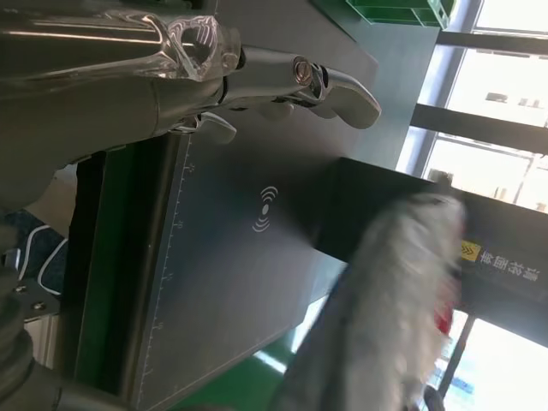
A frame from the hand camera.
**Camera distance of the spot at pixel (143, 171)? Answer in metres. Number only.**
0.284

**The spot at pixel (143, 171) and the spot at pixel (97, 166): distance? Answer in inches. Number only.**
1.3

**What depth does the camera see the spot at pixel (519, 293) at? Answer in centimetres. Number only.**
42.2

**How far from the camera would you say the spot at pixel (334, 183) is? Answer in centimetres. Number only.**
55.4

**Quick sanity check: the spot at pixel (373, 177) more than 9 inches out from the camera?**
Yes

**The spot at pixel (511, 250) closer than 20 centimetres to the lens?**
No

